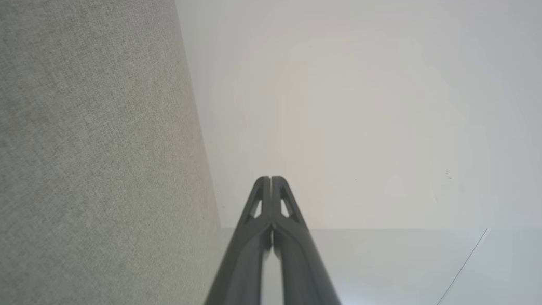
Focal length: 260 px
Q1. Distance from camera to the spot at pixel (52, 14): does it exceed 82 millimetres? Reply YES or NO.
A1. YES.

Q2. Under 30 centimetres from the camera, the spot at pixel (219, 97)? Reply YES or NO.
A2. NO.

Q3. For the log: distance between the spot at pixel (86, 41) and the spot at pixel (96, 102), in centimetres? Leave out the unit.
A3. 4.1

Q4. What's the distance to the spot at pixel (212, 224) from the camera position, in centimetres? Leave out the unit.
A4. 46.8

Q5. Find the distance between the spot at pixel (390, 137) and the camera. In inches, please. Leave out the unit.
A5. 24.8

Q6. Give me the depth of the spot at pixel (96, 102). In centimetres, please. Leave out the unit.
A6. 17.7

